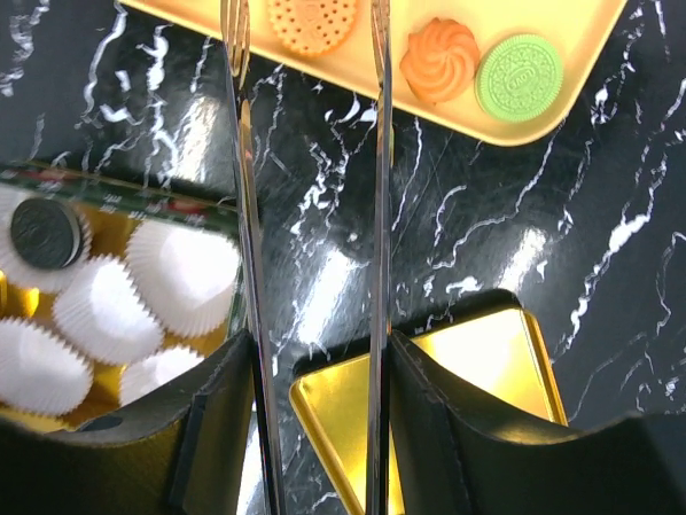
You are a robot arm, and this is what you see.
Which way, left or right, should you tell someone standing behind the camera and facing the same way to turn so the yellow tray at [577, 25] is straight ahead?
right
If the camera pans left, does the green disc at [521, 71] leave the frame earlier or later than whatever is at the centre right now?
earlier
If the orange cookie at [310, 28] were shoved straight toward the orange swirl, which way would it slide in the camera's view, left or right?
right
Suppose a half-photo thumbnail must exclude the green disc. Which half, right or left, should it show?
left
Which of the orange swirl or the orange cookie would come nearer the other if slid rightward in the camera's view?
the orange cookie
